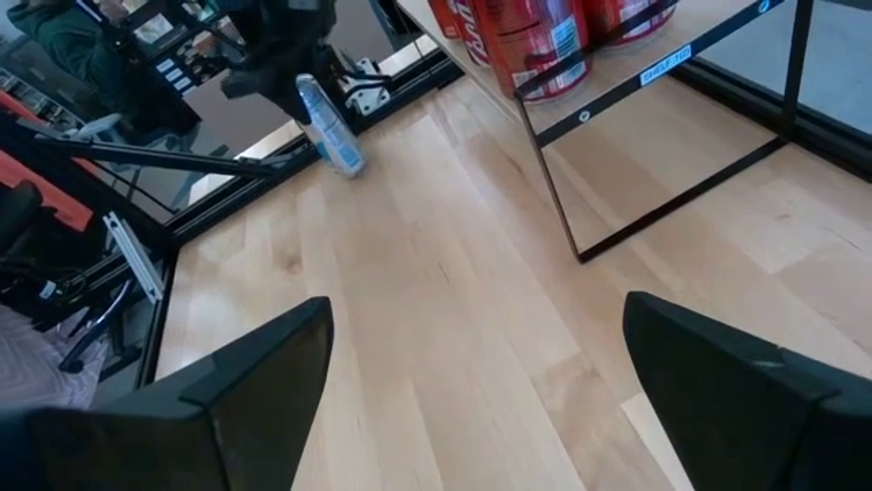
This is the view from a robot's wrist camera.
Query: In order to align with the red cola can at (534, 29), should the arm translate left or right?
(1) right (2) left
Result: (1) right
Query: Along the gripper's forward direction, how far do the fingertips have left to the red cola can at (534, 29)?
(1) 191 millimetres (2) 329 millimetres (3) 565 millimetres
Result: (1) 191 millimetres
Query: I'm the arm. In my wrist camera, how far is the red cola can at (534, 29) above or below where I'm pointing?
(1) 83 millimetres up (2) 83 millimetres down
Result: (1) 83 millimetres up
